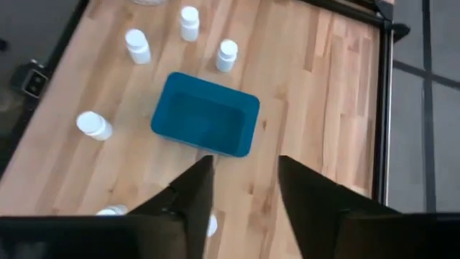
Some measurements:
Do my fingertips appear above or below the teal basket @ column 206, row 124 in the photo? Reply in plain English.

The fingertips appear below the teal basket @ column 206, row 124 in the photo.

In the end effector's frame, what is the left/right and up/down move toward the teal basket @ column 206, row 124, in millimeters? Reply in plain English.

The alignment correction needed for the teal basket @ column 206, row 124 in the end effector's frame is 59 mm to the left and 110 mm down.

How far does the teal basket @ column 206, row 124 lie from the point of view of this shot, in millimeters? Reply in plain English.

In camera coordinates, the teal basket @ column 206, row 124 has a depth of 497 mm.

